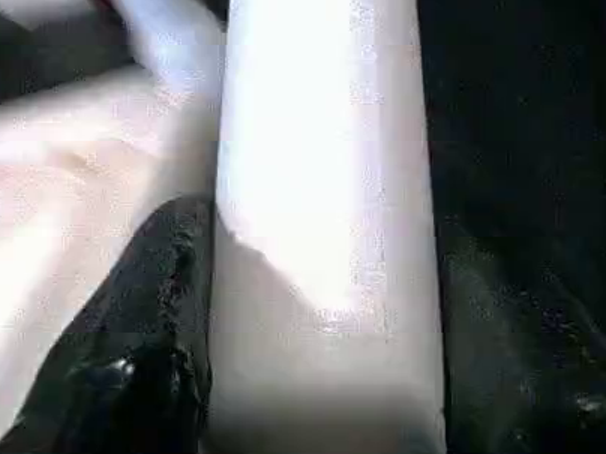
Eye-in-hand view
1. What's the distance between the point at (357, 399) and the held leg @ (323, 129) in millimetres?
45 mm
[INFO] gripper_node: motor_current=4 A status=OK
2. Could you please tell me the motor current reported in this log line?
4 A
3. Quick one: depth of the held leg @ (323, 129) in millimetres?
103 mm
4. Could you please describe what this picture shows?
A blurry close-up shows a smooth, pale cylindrical object between two dark gripper fingers, with a pale surface on the left and a dark area on the right.
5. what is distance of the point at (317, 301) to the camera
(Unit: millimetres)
94 mm
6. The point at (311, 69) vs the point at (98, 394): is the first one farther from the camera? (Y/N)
Y
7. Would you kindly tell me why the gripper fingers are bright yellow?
They aren't yellow; they're black.
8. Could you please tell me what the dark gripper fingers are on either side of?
They are on either side of a pale cylindrical object.
